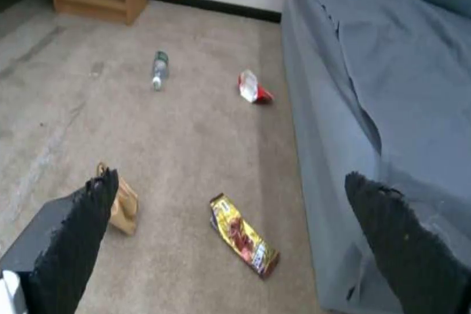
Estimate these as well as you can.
Edge to edge, the gold snack wrapper spans 71mm.
The small bottle near <160, 72> is at a depth of 1129mm.
The estimated distance from the gold snack wrapper near <237, 233> to the small bottle near <160, 72> is 661mm.
